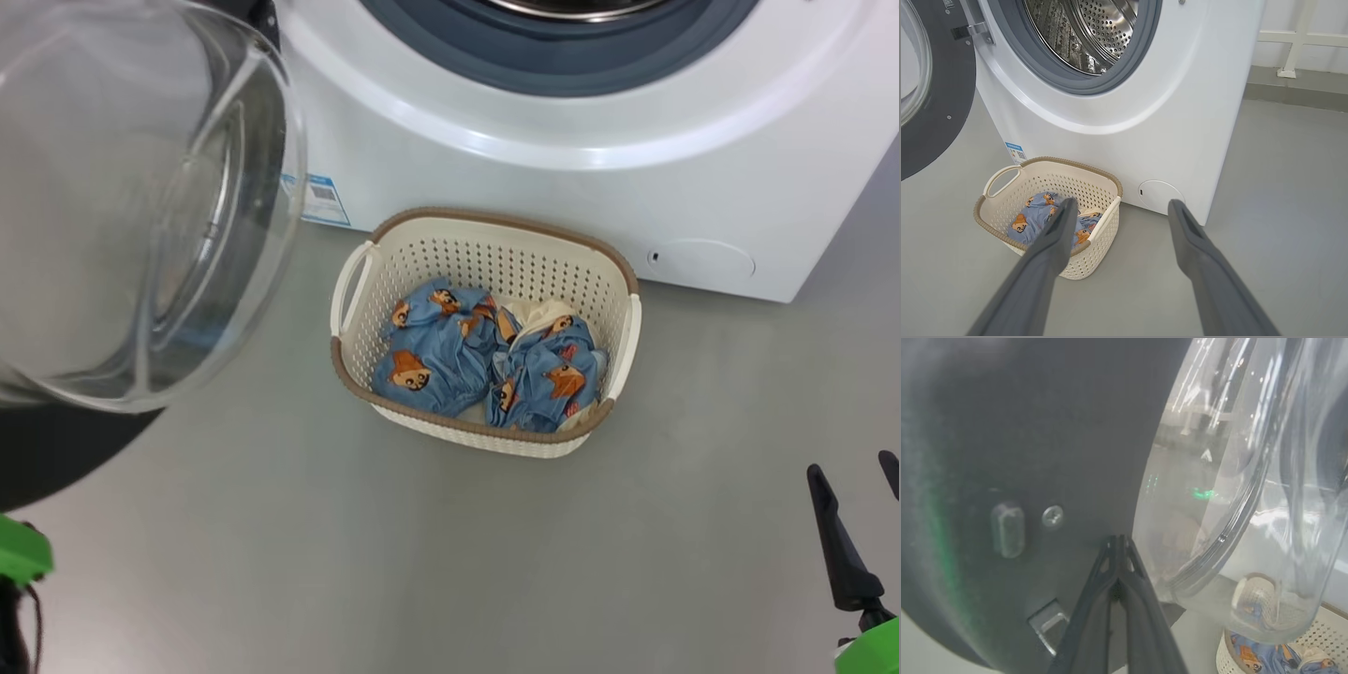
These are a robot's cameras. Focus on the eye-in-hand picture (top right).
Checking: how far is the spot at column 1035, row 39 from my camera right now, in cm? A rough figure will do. Roughly 45 centimeters.
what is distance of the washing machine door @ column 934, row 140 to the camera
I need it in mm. About 431 millimeters from the camera.
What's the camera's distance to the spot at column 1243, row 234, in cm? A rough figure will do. Somewhere near 52 centimeters.
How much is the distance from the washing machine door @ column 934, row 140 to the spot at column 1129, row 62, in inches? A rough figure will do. I'd say 16 inches.
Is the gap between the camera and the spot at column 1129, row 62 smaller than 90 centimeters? Yes.
